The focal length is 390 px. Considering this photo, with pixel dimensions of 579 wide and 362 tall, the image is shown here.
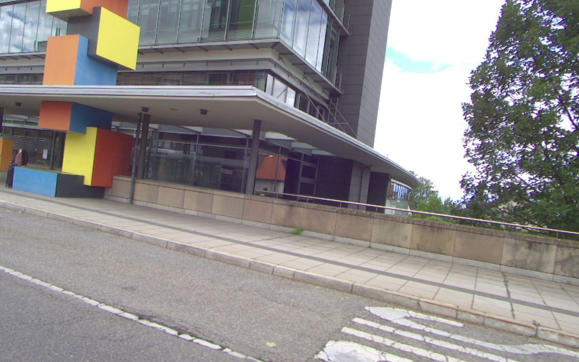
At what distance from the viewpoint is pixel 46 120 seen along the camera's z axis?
14036mm

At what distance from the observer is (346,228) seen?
1067 centimetres

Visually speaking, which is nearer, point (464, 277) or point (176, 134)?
point (464, 277)

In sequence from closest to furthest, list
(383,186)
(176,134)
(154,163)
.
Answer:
(154,163) < (176,134) < (383,186)

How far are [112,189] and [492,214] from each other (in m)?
13.6

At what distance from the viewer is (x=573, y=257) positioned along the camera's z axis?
851 centimetres

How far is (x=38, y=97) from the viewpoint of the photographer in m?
13.4

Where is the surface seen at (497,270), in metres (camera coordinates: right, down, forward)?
(4.74, 1.96, 9.07)

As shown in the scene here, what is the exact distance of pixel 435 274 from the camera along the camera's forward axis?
778 centimetres

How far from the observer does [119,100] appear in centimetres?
1189

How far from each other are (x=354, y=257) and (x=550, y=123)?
5949mm

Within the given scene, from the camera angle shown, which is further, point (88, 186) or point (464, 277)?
point (88, 186)

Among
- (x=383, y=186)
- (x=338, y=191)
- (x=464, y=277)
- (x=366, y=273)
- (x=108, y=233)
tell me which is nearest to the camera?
(x=366, y=273)

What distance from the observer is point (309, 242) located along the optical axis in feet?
32.5

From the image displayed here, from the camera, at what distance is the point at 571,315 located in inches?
229

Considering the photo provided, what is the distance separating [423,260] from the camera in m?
9.43

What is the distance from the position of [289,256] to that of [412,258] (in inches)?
138

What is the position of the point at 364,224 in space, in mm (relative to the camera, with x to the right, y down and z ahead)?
(1967, 1106, 10457)

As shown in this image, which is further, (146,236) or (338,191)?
(338,191)

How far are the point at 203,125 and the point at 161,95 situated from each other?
184 inches

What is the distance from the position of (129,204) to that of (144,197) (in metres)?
0.56

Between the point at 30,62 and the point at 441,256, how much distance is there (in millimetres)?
25600

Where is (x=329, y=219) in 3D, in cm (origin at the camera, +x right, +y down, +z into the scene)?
(110, 102, 1088)
